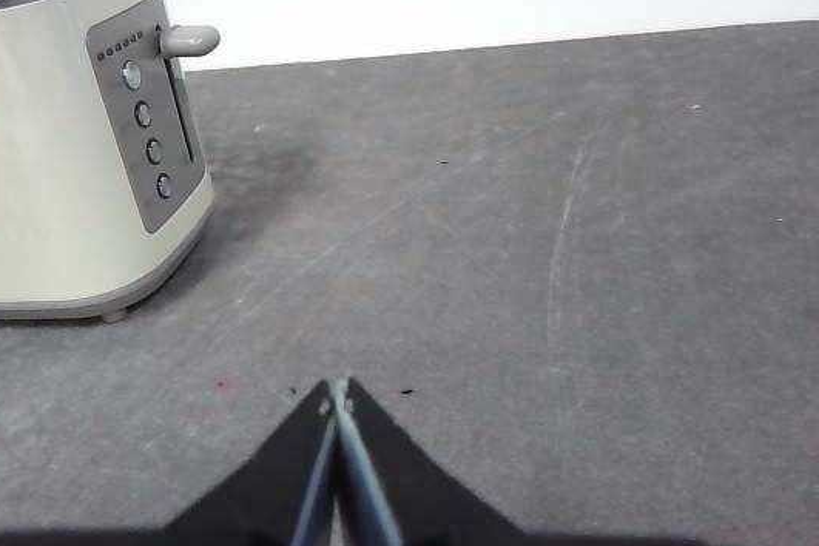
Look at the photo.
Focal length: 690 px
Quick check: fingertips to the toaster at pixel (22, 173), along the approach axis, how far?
The forward distance from the fingertips along the approach axis to the toaster at pixel (22, 173) is 21.5 cm.
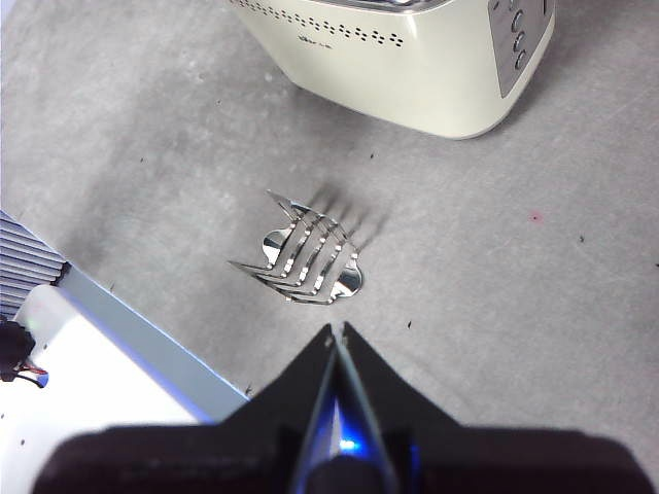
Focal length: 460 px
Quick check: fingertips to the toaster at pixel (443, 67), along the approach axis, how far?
The forward distance from the fingertips along the approach axis to the toaster at pixel (443, 67) is 22.1 cm.
